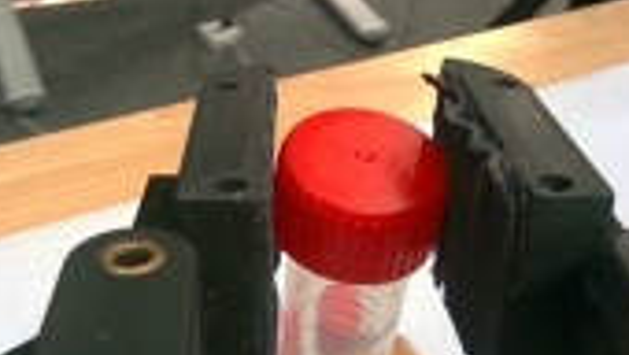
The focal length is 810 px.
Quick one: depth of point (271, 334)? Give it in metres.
Roughly 0.08 m from the viewpoint.
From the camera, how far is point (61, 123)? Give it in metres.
About 1.42 m.
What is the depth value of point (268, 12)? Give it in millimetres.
1760 mm.
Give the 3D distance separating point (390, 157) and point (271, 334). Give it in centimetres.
Estimated: 2 cm.
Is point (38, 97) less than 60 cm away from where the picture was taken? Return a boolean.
False
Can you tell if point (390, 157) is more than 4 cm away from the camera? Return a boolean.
True
